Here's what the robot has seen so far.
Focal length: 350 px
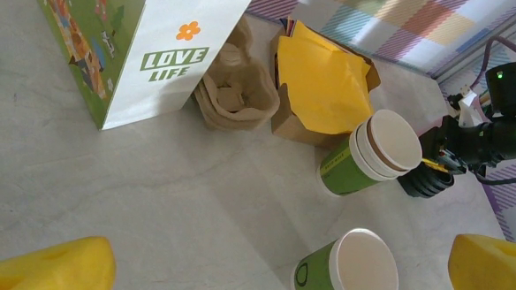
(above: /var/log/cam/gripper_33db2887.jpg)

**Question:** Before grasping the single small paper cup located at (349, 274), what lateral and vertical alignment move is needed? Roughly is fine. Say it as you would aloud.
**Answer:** Eight centimetres to the right and twenty-five centimetres down

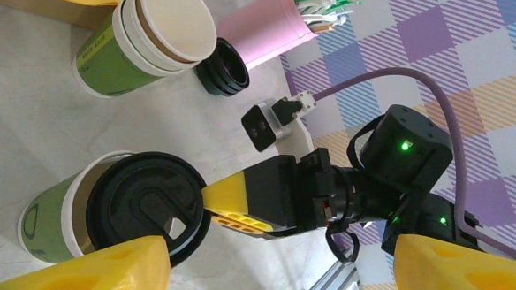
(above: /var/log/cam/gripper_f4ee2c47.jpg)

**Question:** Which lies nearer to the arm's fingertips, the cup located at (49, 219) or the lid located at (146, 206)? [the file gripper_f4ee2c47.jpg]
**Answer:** The lid

